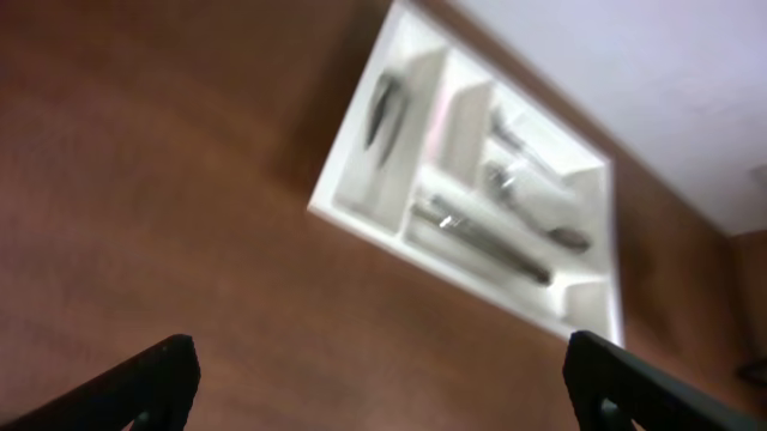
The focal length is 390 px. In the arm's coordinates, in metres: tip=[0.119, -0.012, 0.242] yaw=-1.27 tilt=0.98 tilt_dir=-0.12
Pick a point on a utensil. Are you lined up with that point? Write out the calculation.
Utensil: pixel (433, 210)
Spot straight below the gripper: (209, 371)
Offset right in the image: about 0.212 m
Offset up in the image: about 0.179 m
Image right, in the arm's axes = (cos(yaw), sin(yaw)) = (cos(-1.27), sin(-1.27)) = (0.296, -0.955)
Image up, in the arm's axes = (-sin(yaw), cos(yaw)) = (0.955, 0.296)
Move = offset right * image right + offset up * image up = 0.212 * (0.296, -0.955) + 0.179 * (0.955, 0.296) = (0.234, -0.149) m
Target = tip + move = (0.119, -0.012) + (0.234, -0.149) = (0.353, -0.161) m
Length of the move = sqrt(0.234^2 + (-0.149)^2) = 0.277 m
Lined up (within 0.02 m)? 0.277 >= 0.02, so no
